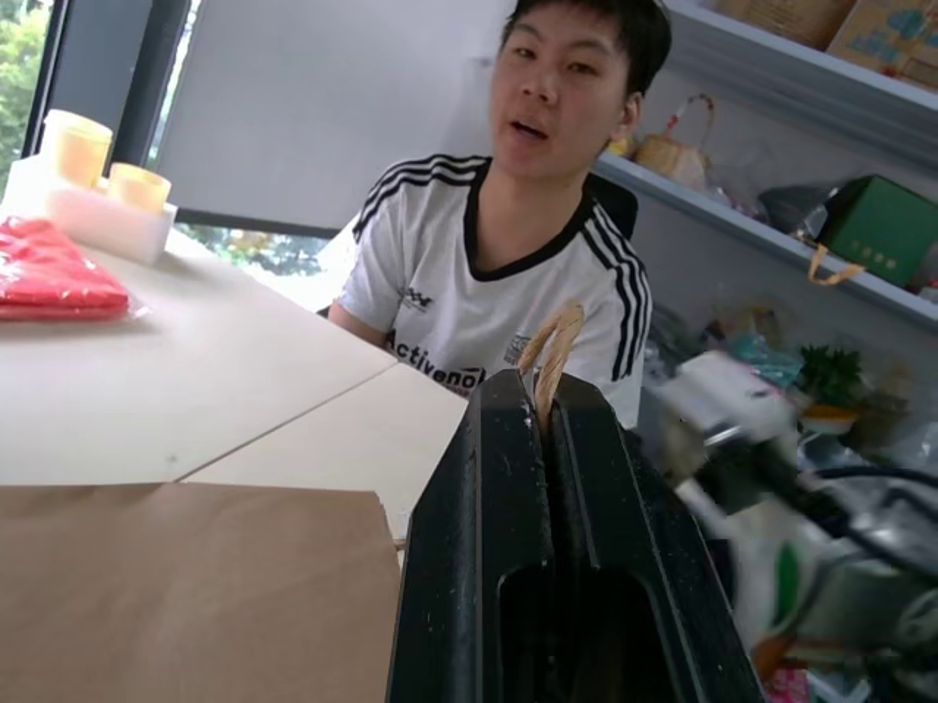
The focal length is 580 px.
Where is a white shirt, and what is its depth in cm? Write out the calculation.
Pixel: (460, 322)
Edge pixels: (358, 253), (651, 311)
Apparent size = √((651 - 358)² + (311 - 253)²) = 299 px
Real size ≈ 40.8 cm
Distance from the camera = focal length · real size / apparent size = 580 · 40.8 / 299 = 79.1 cm
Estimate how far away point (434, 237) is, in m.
0.807
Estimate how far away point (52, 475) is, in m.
0.318
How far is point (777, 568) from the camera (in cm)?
23.3
